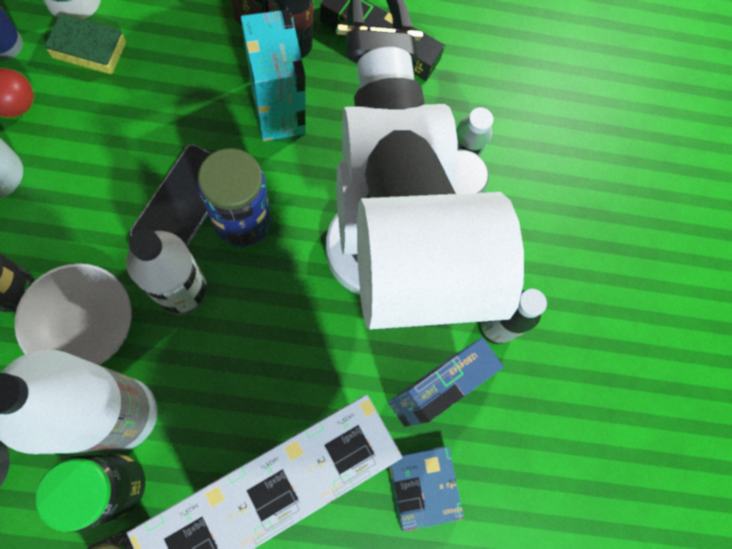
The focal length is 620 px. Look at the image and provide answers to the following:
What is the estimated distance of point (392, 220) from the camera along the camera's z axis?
0.443 m

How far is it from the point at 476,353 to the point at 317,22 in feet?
1.888

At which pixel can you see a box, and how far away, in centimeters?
(446, 384), 62.9 centimeters

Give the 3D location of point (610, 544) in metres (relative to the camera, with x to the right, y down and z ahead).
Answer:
(0.304, 0.336, 0.767)

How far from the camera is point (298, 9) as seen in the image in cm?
80.6

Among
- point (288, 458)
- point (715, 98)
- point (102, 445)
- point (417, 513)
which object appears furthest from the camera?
point (715, 98)

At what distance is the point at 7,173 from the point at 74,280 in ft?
0.542

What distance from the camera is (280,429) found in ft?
2.517

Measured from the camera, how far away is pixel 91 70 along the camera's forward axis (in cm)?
87.4

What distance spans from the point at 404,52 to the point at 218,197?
0.260m

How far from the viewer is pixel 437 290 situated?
44.2 cm

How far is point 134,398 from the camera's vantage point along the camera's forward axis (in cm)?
66.5

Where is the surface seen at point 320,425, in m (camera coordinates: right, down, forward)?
(-0.035, 0.117, 0.477)

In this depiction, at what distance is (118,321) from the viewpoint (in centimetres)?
77.6

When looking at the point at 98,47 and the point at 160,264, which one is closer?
the point at 160,264

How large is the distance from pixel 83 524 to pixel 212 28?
0.682 meters

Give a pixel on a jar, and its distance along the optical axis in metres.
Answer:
[89, 491], 0.596 metres

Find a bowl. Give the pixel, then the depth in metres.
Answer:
[74, 313], 0.778 metres

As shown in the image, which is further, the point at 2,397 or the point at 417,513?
the point at 417,513

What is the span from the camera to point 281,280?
818 millimetres
